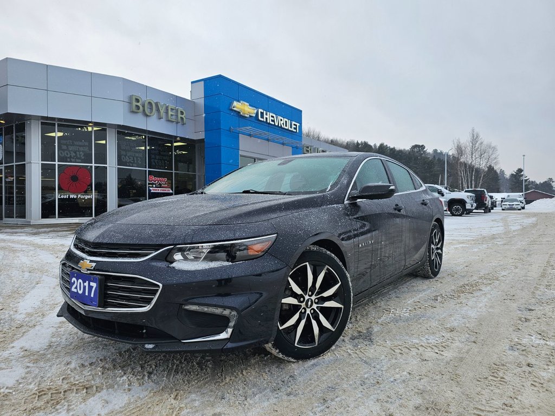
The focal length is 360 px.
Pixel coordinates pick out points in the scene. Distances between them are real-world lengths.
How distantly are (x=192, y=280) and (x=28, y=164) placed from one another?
1555cm

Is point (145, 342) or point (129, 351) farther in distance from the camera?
point (129, 351)

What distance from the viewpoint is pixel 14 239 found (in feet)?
29.5

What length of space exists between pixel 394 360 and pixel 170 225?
168 centimetres

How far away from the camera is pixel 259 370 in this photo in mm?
2221

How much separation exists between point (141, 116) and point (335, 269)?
15441mm

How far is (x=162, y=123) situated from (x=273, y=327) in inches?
640

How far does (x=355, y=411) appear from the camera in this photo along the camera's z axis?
5.90 ft

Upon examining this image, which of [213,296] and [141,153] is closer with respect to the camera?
[213,296]

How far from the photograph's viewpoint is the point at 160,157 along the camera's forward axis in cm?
1791

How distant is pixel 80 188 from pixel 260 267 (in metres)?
15.5

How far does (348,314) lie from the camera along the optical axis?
2.49 metres

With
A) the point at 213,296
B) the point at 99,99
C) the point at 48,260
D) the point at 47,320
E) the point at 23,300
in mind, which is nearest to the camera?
the point at 213,296

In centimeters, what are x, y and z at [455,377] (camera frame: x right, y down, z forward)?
(105, 101, 212)

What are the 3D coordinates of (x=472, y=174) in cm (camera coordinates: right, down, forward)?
(3344, -581, 6141)

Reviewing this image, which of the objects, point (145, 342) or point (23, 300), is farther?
point (23, 300)

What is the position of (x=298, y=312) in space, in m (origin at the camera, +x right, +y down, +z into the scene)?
(0.13, 0.66, 2.25)

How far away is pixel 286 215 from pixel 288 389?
101cm

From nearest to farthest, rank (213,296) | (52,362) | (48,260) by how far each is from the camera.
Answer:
1. (213,296)
2. (52,362)
3. (48,260)

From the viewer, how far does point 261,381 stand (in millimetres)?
2096

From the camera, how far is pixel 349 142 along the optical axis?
7106 cm

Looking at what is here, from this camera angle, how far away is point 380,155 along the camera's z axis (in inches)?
154

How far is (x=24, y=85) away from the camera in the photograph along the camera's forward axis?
13.0 metres
